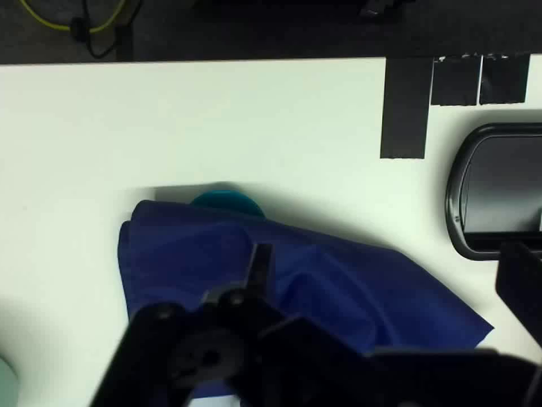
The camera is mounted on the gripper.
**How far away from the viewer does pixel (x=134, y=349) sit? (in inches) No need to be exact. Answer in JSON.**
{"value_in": 4}

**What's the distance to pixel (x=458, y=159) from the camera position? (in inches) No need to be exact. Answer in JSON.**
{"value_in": 17}

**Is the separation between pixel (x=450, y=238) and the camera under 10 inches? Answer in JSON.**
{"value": false}

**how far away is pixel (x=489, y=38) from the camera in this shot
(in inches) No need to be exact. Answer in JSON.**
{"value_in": 44}

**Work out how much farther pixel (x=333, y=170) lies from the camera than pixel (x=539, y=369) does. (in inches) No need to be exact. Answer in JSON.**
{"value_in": 15}

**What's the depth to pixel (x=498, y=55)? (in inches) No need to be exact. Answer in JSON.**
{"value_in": 16}

